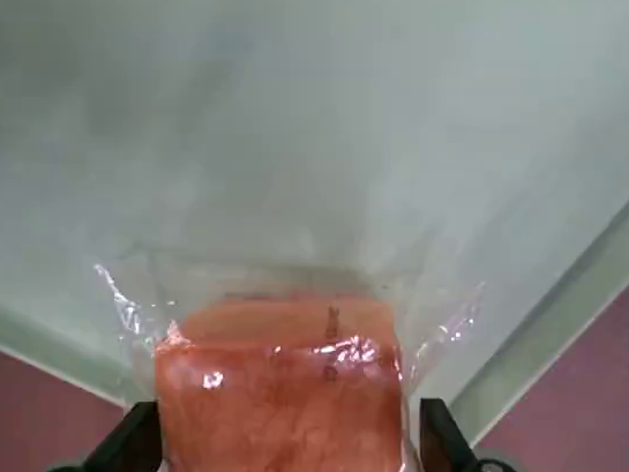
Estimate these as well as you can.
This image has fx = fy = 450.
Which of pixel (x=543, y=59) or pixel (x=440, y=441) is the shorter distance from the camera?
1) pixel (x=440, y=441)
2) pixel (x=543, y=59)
1
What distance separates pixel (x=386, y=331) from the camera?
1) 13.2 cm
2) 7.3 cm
1
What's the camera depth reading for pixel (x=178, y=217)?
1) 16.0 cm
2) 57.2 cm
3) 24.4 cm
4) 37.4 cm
1
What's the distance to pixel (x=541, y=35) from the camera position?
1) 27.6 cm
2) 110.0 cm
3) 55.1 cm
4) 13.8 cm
4
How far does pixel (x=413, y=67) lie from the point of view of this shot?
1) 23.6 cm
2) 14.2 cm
2
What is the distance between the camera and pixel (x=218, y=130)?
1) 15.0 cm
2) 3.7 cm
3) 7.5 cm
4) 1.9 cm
1
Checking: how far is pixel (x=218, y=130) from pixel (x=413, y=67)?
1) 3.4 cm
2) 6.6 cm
2
